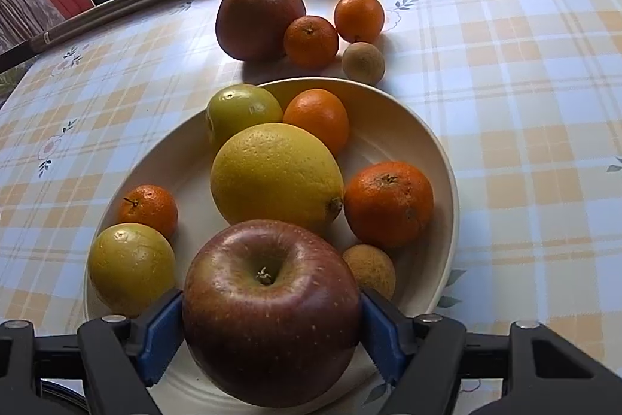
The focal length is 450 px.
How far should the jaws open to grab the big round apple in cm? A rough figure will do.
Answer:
Approximately 5 centimetres
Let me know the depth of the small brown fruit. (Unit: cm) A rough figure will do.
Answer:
Approximately 17 centimetres
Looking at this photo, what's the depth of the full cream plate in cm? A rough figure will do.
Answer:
Approximately 19 centimetres
